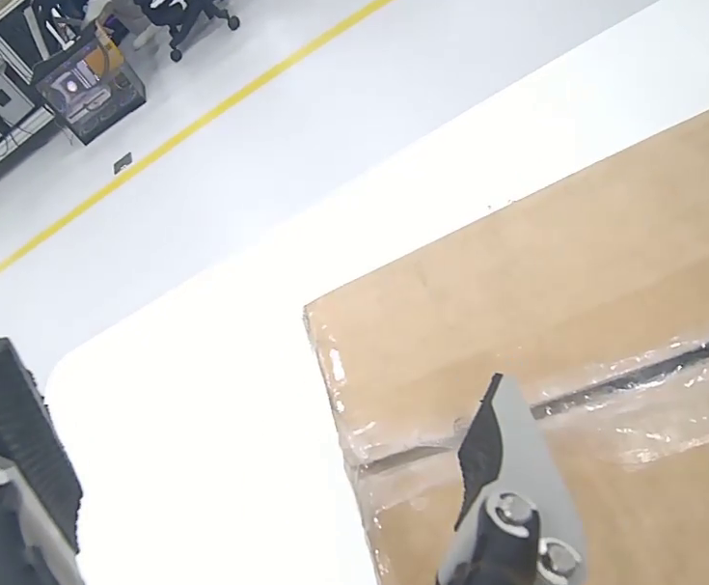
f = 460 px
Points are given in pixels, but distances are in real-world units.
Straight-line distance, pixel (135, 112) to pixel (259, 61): eighty-three centimetres.
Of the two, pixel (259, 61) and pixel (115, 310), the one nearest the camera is pixel (115, 310).
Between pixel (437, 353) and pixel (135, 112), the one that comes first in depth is pixel (437, 353).
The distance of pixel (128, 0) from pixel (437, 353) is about three hundred sixty-four centimetres.
